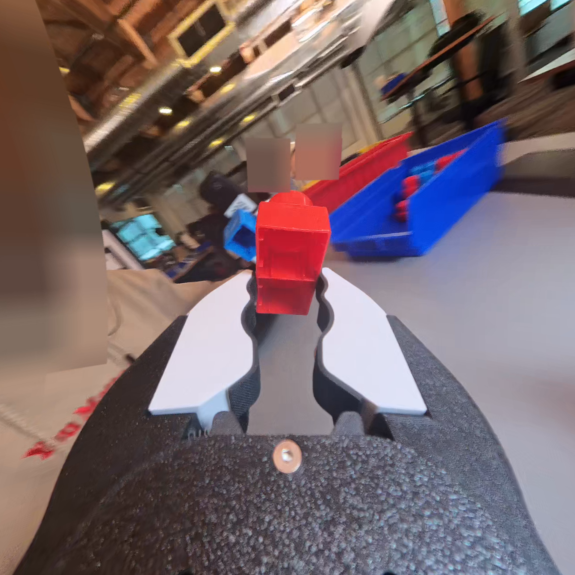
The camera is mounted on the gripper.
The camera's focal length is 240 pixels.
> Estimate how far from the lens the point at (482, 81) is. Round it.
~265 centimetres
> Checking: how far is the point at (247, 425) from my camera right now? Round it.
~29 centimetres
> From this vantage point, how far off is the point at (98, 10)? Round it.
~238 centimetres
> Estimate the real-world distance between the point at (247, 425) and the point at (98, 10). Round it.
~400 centimetres
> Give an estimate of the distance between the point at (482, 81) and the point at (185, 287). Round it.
~391 centimetres
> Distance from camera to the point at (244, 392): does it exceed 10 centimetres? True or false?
false
